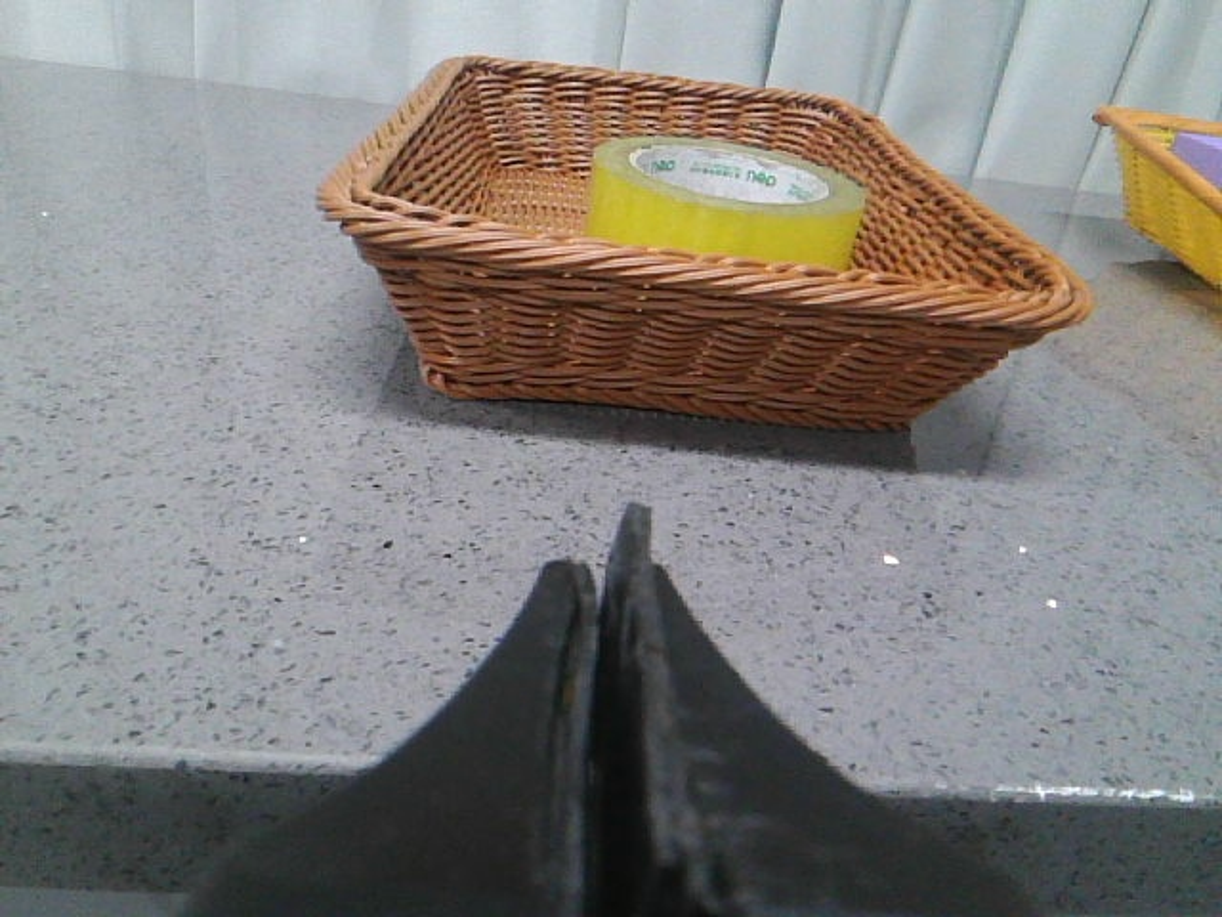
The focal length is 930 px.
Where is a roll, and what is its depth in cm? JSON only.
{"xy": [663, 191], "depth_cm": 33.9}
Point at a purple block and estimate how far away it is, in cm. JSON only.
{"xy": [1194, 144], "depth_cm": 57.4}
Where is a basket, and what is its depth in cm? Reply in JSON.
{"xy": [739, 348], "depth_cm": 29.0}
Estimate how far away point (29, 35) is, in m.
0.691
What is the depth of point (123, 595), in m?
0.214
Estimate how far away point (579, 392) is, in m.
0.312
